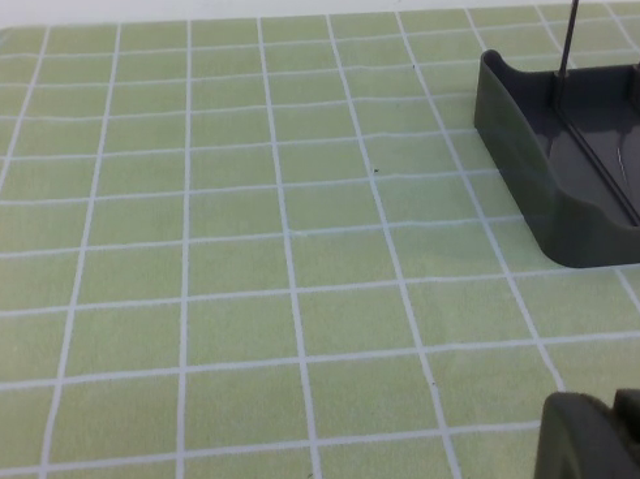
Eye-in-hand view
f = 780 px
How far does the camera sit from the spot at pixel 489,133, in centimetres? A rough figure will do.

43

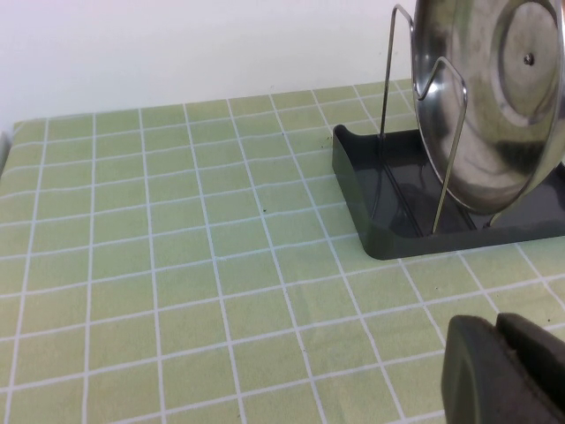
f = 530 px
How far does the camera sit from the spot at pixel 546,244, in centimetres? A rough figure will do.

44

